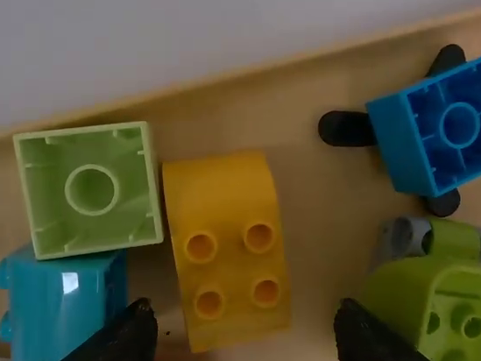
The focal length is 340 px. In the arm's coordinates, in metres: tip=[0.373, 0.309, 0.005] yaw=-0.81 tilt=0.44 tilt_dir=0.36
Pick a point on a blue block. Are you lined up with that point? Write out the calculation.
Blue block: at (458, 125)
Going straight down, the gripper lands at: (240, 311)
Gap right in the image: about 0.067 m
Gap up in the image: about 0.055 m
Image right, in the arm's axes = (cos(yaw), sin(yaw)) = (cos(-0.81), sin(-0.81)) = (0.689, -0.724)
Image up, in the arm's axes = (-sin(yaw), cos(yaw)) = (0.724, 0.689)
Move = gap right * image right + gap up * image up = 0.067 * (0.689, -0.724) + 0.055 * (0.724, 0.689) = (0.086, -0.011) m
Goal = tip + move = (0.373, 0.309) + (0.086, -0.011) = (0.459, 0.298) m
Distance to move = sqrt(0.086^2 + (-0.011)^2) = 0.087 m
Lined up (within 0.02 m)? 0.087 >= 0.02, so no
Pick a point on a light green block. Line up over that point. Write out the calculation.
Light green block: at (90, 192)
Going straight down, the gripper lands at: (240, 311)
Gap right in the image: about -0.040 m
Gap up in the image: about 0.036 m
Image right, in the arm's axes = (cos(yaw), sin(yaw)) = (cos(-0.81), sin(-0.81)) = (0.689, -0.724)
Image up, in the arm's axes = (-sin(yaw), cos(yaw)) = (0.724, 0.689)
Move = gap right * image right + gap up * image up = -0.040 * (0.689, -0.724) + 0.036 * (0.724, 0.689) = (-0.001, 0.054) m
Goal = tip + move = (0.373, 0.309) + (-0.001, 0.054) = (0.372, 0.363) m
Distance to move = sqrt((-0.001)^2 + 0.054^2) = 0.054 m
Already lined up (within 0.02 m)? 0.054 >= 0.02, so no
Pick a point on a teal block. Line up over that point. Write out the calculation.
Teal block: at (64, 306)
Going straight down, the gripper lands at: (240, 311)
Gap right in the image: about -0.045 m
Gap up in the image: about 0.007 m
Image right, in the arm's axes = (cos(yaw), sin(yaw)) = (cos(-0.81), sin(-0.81)) = (0.689, -0.724)
Image up, in the arm's axes = (-sin(yaw), cos(yaw)) = (0.724, 0.689)
Move = gap right * image right + gap up * image up = -0.045 * (0.689, -0.724) + 0.007 * (0.724, 0.689) = (-0.026, 0.037) m
Goal = tip + move = (0.373, 0.309) + (-0.026, 0.037) = (0.347, 0.346) m
Distance to move = sqrt((-0.026)^2 + 0.037^2) = 0.045 m
Already lined up (within 0.02 m)? 0.045 >= 0.02, so no
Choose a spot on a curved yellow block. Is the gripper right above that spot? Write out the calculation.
Curved yellow block: at (233, 263)
Going straight down, the gripper lands at: (240, 311)
Gap right in the image: about -0.002 m
Gap up in the image: about 0.014 m
Image right, in the arm's axes = (cos(yaw), sin(yaw)) = (cos(-0.81), sin(-0.81)) = (0.689, -0.724)
Image up, in the arm's axes = (-sin(yaw), cos(yaw)) = (0.724, 0.689)
Move = gap right * image right + gap up * image up = -0.002 * (0.689, -0.724) + 0.014 * (0.724, 0.689) = (0.009, 0.011) m
Goal = tip + move = (0.373, 0.309) + (0.009, 0.011) = (0.382, 0.320) m
Distance to move = sqrt(0.009^2 + 0.011^2) = 0.014 m
Lined up (within 0.02 m)? 0.014 < 0.02, so yes
